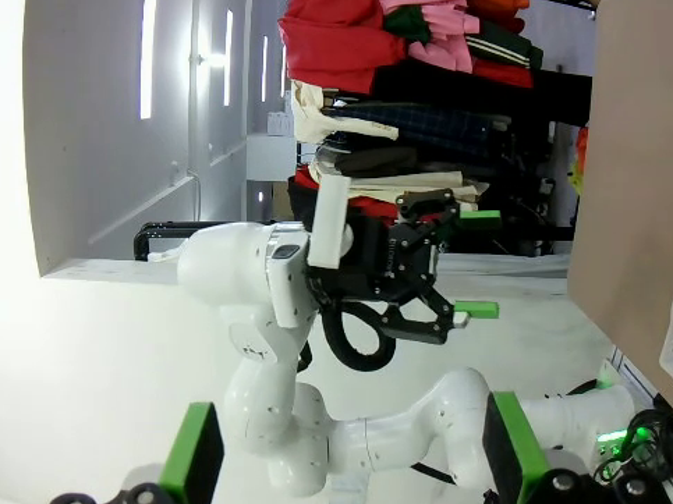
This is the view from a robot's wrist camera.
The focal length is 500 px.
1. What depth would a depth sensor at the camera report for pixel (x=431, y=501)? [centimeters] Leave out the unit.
215
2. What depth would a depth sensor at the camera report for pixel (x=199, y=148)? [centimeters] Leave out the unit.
419
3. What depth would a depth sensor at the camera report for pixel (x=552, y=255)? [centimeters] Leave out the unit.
235
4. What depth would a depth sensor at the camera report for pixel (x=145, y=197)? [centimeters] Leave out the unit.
309
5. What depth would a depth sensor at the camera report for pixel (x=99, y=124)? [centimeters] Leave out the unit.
238
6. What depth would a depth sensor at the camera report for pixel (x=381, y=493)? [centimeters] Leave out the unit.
213
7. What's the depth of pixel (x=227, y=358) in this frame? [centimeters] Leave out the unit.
194
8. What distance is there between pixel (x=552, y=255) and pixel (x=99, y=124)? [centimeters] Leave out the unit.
240
